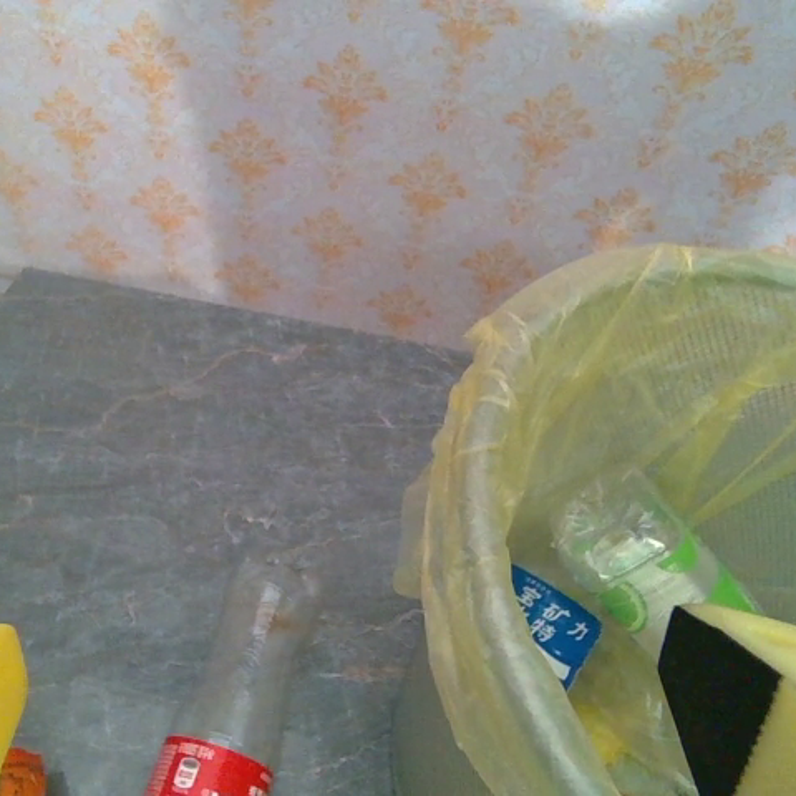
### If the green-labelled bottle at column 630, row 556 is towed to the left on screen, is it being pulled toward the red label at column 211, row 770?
Yes

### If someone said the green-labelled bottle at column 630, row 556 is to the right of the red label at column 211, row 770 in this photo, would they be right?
Yes

